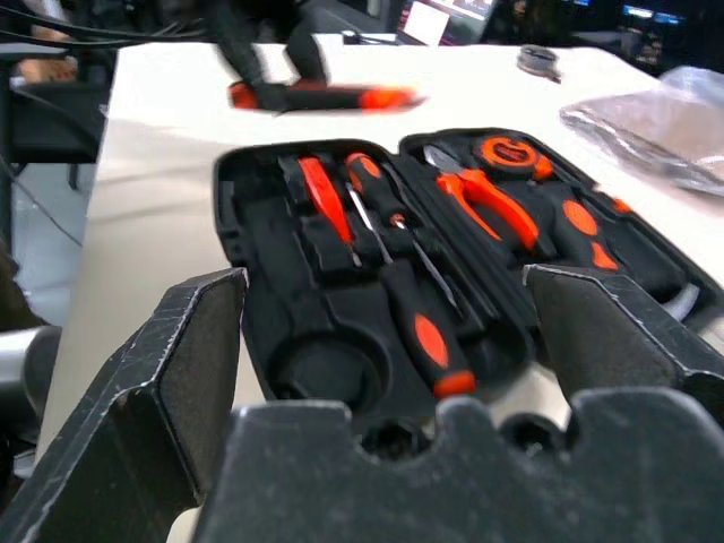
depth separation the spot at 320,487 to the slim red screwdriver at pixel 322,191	27 centimeters
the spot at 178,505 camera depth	6 centimeters
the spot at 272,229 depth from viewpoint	29 centimeters
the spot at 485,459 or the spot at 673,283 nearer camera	the spot at 485,459
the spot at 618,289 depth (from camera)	7 centimeters
